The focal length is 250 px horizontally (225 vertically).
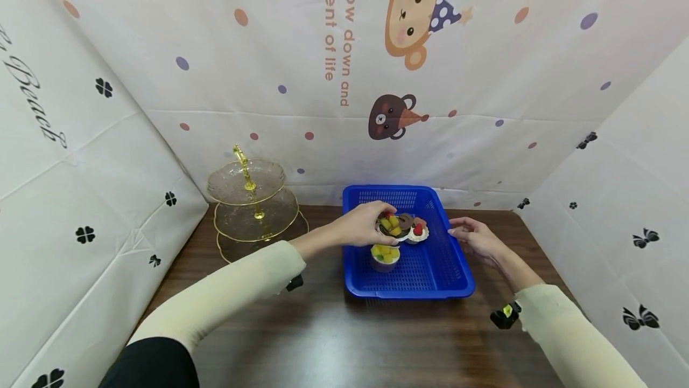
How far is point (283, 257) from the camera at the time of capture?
1.225 feet

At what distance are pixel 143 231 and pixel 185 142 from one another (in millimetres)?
229

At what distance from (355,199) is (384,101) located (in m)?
0.321

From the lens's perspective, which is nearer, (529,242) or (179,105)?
(179,105)

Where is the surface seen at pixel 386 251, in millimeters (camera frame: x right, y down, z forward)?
(102, 157, 591)

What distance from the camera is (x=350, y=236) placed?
1.404 feet

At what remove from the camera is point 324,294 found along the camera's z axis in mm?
595

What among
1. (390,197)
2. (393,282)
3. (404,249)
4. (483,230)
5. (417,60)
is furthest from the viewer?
(390,197)

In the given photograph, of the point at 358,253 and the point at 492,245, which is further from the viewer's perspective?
the point at 358,253

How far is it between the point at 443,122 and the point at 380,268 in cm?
41.2

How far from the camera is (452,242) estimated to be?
59.0cm

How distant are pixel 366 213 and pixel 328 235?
8.4 cm

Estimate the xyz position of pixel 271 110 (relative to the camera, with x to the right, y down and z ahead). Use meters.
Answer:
(-0.143, -0.180, 0.493)

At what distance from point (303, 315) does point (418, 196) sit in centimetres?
46.2

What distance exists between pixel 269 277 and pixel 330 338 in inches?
10.54

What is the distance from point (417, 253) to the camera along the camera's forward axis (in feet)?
2.206

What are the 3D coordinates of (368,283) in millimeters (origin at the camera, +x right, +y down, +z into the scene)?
(59, 246, 605)

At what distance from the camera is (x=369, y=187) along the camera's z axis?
0.714 m

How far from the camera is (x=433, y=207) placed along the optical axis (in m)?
0.685

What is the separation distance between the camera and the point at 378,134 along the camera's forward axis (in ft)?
1.804

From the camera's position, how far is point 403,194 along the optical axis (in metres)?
0.745

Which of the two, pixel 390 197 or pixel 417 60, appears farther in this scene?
pixel 390 197

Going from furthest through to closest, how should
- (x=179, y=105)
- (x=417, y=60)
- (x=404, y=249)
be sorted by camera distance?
(x=404, y=249)
(x=179, y=105)
(x=417, y=60)
